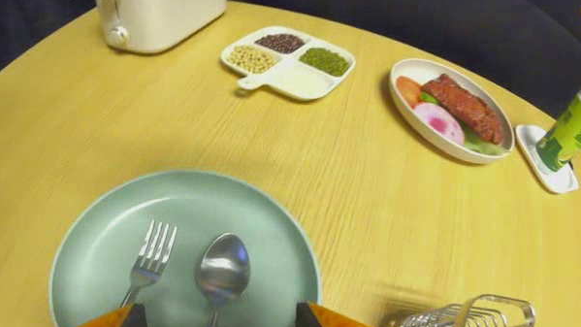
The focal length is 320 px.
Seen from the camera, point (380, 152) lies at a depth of 335 mm.
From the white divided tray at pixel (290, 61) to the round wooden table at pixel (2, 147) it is 391 mm.
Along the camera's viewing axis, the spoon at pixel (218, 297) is 203 mm out.
